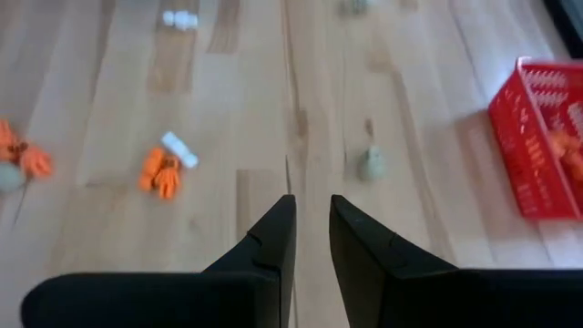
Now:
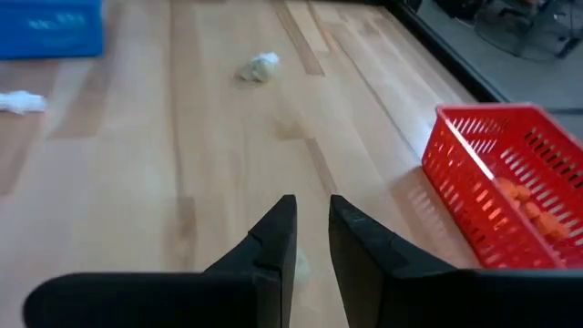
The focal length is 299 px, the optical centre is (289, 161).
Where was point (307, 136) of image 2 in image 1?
[394, 70]
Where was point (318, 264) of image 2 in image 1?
[389, 169]
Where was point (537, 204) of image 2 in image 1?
[581, 155]
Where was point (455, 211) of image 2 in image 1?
[506, 150]
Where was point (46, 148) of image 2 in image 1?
[204, 59]
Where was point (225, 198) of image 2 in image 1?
[328, 113]
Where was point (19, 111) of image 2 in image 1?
[183, 29]
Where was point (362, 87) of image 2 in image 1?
[451, 26]
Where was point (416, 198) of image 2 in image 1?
[476, 134]
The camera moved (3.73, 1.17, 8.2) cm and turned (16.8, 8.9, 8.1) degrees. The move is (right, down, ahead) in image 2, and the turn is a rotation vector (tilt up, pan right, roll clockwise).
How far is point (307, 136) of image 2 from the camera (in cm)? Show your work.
Match in image 1: (394, 70)
Lens distortion: small
Corrected for the turn = (394, 70) rotated by (-16.8, -8.9, -8.1) degrees = (334, 152)
Shift in x = 334 - 307 = 27 px
Pixels from centre = 334 - 289 = 45 px
Depth = (focal length * move right - pixels from centre * move ahead) / shift = (299 * 3.73 - 45 * 8.2) / 27 = (1115.27 - 369) / 27 = 746.27 / 27 = 27.6 cm
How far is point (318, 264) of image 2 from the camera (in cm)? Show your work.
Match in image 1: (389, 169)
Lens distortion: small
Corrected for the turn = (389, 169) rotated by (-16.8, -8.9, -8.1) degrees = (349, 246)
Shift in x = 349 - 318 = 31 px
Pixels from centre = 349 - 289 = 60 px
Depth = (focal length * move right - pixels from centre * move ahead) / shift = (299 * 3.73 - 60 * 8.2) / 31 = (1115.27 - 492) / 31 = 623.27 / 31 = 20.1 cm
